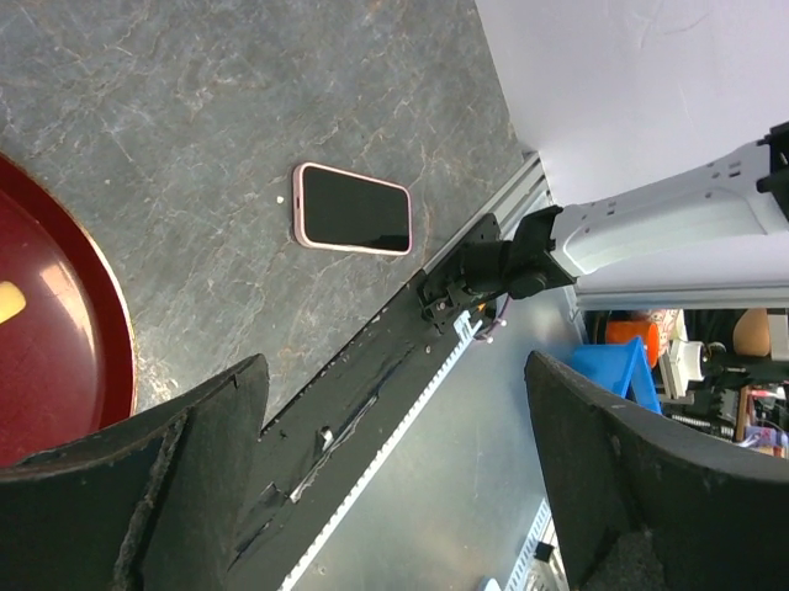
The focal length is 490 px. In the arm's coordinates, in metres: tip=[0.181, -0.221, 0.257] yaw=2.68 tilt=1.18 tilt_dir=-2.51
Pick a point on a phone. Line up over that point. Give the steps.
Phone: at (347, 209)
Where the gripper would land: (132, 348)
Gap right in the image: about 0.193 m
Gap up in the image: about 0.129 m
Image right, in the arm's axes = (cos(yaw), sin(yaw)) = (cos(2.68), sin(2.68)) = (-0.895, 0.445)
Image up, in the arm's axes = (-sin(yaw), cos(yaw)) = (-0.445, -0.895)
Move = gap right * image right + gap up * image up = 0.193 * (-0.895, 0.445) + 0.129 * (-0.445, -0.895) = (-0.230, -0.030) m
New position = tip + move = (0.181, -0.221) + (-0.230, -0.030) = (-0.049, -0.251) m
Length of the move = sqrt((-0.230)^2 + (-0.030)^2) = 0.232 m
Lined up before moving (within 0.02 m)? 0.232 >= 0.02, so no
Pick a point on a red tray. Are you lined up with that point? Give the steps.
Red tray: at (67, 345)
Where the gripper would land: (132, 348)
Gap right in the image: about -0.030 m
Gap up in the image: about 0.003 m
Image right, in the arm's axes = (cos(yaw), sin(yaw)) = (cos(2.68), sin(2.68)) = (-0.895, 0.445)
Image up, in the arm's axes = (-sin(yaw), cos(yaw)) = (-0.445, -0.895)
Move = gap right * image right + gap up * image up = -0.030 * (-0.895, 0.445) + 0.003 * (-0.445, -0.895) = (0.026, -0.016) m
New position = tip + move = (0.181, -0.221) + (0.026, -0.016) = (0.207, -0.237) m
Length of the move = sqrt(0.026^2 + (-0.016)^2) = 0.031 m
Lined up (within 0.02 m)? 0.031 >= 0.02, so no
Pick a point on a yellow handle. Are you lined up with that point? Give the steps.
Yellow handle: at (12, 298)
Where the gripper would land: (132, 348)
Gap right in the image: about -0.071 m
Gap up in the image: about 0.024 m
Image right, in the arm's axes = (cos(yaw), sin(yaw)) = (cos(2.68), sin(2.68)) = (-0.895, 0.445)
Image up, in the arm's axes = (-sin(yaw), cos(yaw)) = (-0.445, -0.895)
Move = gap right * image right + gap up * image up = -0.071 * (-0.895, 0.445) + 0.024 * (-0.445, -0.895) = (0.053, -0.053) m
New position = tip + move = (0.181, -0.221) + (0.053, -0.053) = (0.234, -0.274) m
Length of the move = sqrt(0.053^2 + (-0.053)^2) = 0.075 m
Lined up (within 0.02 m)? 0.075 >= 0.02, so no
